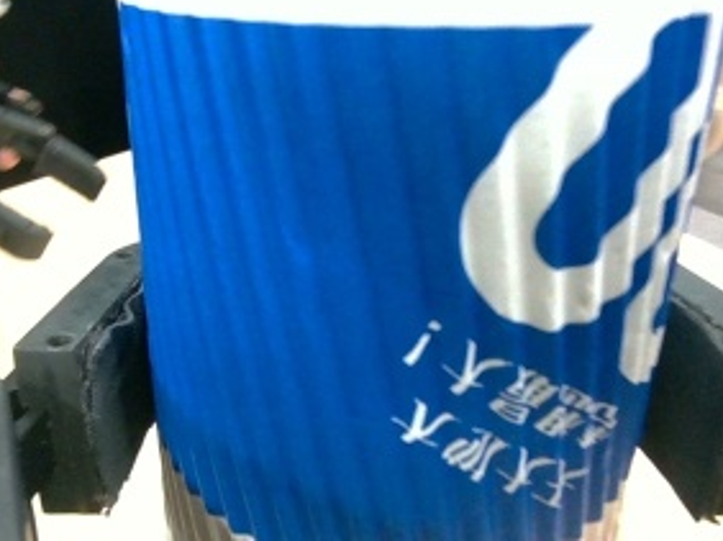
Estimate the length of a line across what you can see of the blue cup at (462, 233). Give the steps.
Physical span ≈ 5.5 cm
Edges: (142, 233), (680, 233)
Apparent span = 680 - 142 = 538 px
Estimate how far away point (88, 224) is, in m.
0.49
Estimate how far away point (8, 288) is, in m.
0.41
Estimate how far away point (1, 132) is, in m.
0.32
